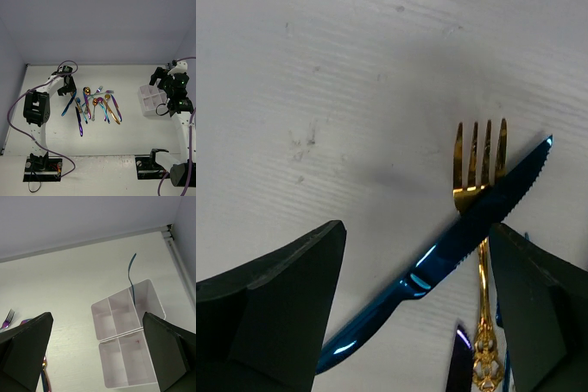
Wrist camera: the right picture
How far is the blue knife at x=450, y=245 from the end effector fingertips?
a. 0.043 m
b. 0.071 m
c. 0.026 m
a.
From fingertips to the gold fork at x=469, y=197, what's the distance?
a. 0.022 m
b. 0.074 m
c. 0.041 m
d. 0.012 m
c.
